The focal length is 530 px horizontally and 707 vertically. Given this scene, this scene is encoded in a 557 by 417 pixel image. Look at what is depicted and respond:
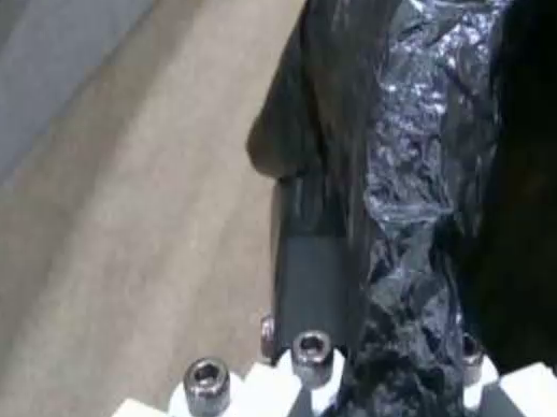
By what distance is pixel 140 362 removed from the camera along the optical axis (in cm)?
50.7

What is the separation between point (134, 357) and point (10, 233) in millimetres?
178

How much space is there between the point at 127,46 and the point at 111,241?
216mm

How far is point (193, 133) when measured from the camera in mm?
624

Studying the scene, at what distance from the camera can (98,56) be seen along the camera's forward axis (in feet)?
2.14

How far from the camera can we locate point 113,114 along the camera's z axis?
0.64 metres

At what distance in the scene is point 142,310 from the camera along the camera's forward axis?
0.53 m

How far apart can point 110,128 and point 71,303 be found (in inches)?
6.65

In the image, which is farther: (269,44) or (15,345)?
(269,44)

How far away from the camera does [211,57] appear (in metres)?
0.68

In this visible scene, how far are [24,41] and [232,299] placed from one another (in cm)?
28.4

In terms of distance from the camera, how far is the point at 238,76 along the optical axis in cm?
66.1

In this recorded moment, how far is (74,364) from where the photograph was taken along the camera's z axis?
508mm

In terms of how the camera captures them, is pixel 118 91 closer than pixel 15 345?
No

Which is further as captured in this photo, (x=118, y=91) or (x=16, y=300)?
(x=118, y=91)

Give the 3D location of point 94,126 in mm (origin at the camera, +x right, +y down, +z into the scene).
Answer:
(-214, -72, 628)

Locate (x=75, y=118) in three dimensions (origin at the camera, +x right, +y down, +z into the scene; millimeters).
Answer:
(-236, -79, 632)
